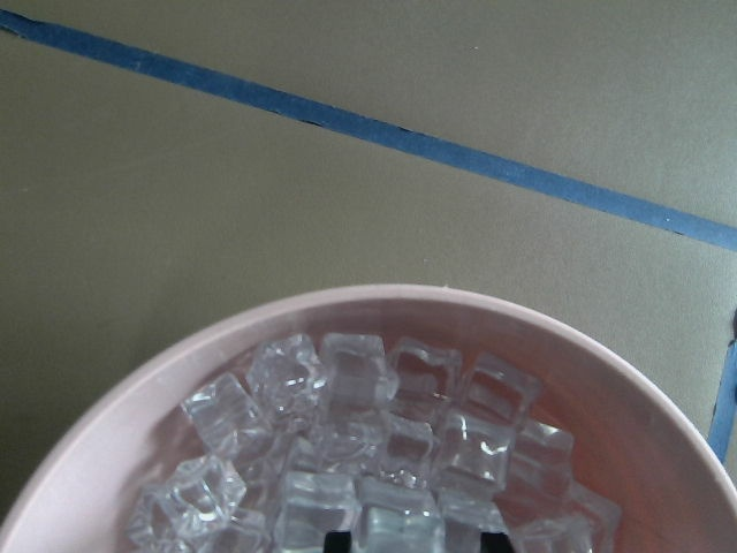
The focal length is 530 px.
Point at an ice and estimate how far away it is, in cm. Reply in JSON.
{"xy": [288, 377], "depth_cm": 17.1}
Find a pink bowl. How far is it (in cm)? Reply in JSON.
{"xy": [640, 454], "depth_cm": 15.8}
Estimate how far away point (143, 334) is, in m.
0.220
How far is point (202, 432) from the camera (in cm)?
17.0
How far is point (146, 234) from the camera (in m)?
0.222
